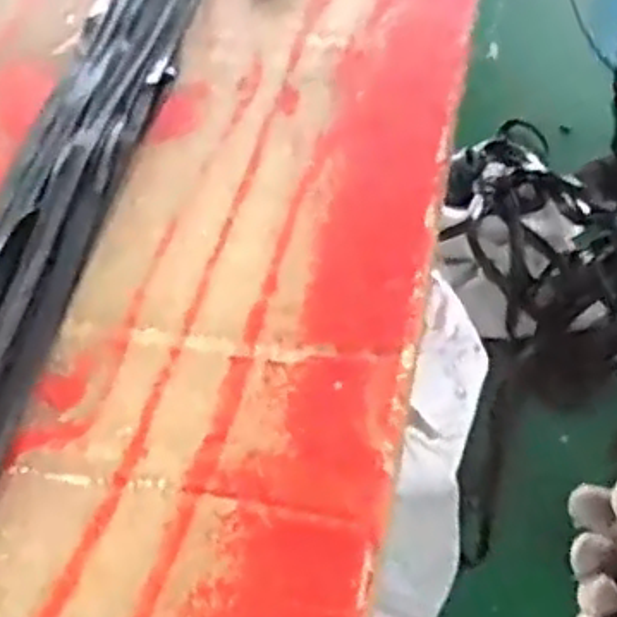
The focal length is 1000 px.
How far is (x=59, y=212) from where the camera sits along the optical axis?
1078mm

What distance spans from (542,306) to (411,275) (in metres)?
0.921

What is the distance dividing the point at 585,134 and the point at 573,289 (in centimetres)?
47.7

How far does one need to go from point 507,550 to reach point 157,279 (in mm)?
821

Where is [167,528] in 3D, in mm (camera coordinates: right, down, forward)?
(-122, 191, 867)

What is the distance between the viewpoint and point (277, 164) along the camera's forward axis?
1.109m

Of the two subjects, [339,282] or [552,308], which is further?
[552,308]

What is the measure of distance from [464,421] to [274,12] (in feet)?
1.838

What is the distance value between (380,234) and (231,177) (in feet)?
0.600

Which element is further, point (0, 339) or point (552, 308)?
point (552, 308)

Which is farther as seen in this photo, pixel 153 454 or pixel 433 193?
pixel 433 193

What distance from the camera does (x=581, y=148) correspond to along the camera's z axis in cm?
213.1

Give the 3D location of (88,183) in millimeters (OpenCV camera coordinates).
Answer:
(-243, -139, 1101)

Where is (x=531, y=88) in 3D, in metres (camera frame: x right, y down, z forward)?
(0.537, -0.528, 2.380)

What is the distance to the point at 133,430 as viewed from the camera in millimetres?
930

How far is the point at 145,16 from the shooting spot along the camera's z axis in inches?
49.14

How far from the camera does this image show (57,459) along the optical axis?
911mm

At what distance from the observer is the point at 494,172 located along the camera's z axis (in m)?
1.843

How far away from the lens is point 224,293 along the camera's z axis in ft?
3.333

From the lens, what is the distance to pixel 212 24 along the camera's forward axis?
124.6 centimetres

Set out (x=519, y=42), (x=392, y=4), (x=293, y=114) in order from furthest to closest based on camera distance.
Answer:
(x=519, y=42) > (x=392, y=4) > (x=293, y=114)

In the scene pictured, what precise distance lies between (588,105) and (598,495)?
181.9cm

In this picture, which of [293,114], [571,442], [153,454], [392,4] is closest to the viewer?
[153,454]
